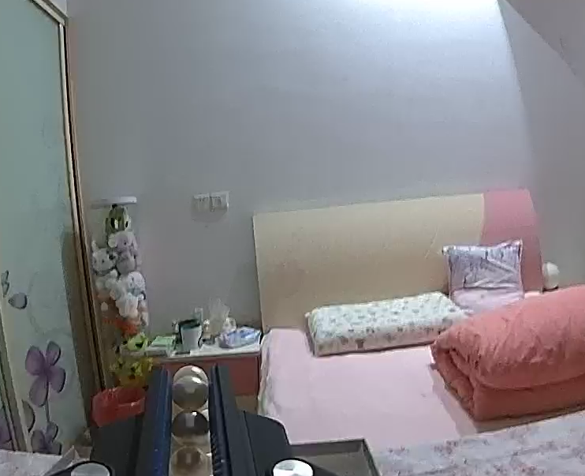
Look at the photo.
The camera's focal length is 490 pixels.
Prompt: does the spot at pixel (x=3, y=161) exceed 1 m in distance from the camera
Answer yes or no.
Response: yes

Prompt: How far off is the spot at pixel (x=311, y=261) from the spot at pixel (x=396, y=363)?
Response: 0.75 m

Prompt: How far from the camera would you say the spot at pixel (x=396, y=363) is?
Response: 1.71 m

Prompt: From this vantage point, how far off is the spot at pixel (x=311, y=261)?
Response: 2.31 m

